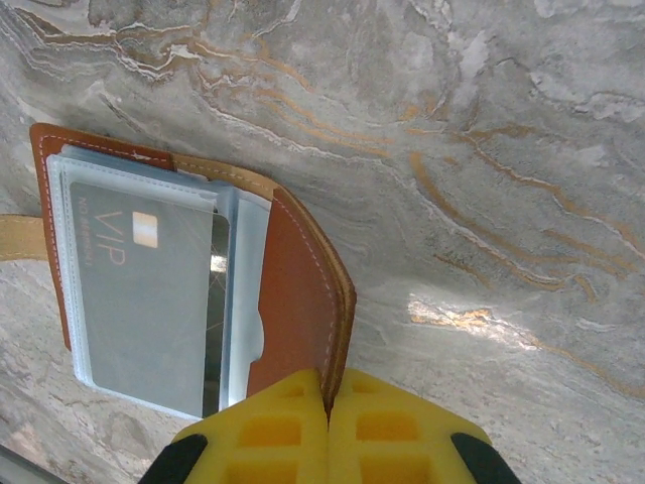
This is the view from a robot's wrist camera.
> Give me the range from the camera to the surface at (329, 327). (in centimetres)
8.6
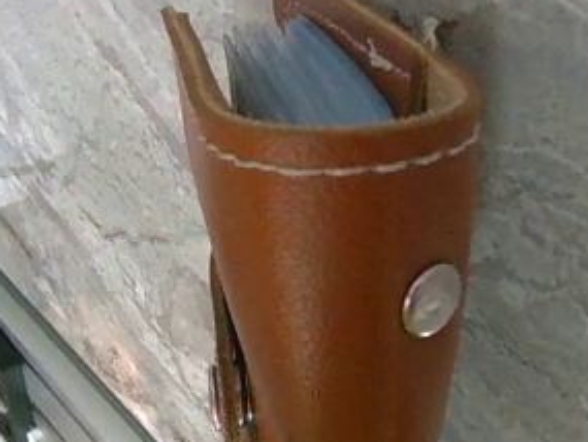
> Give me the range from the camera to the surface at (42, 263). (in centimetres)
28.2
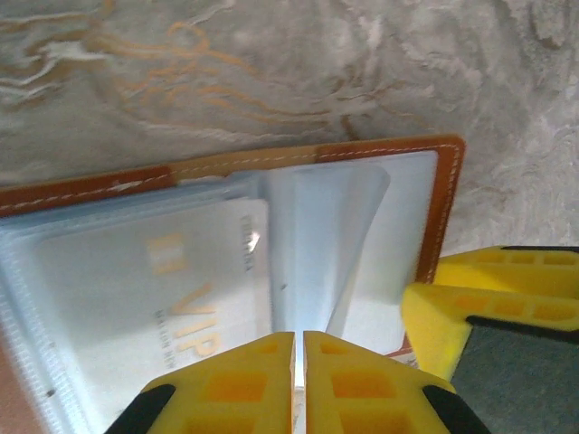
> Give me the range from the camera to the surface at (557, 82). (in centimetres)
18.5
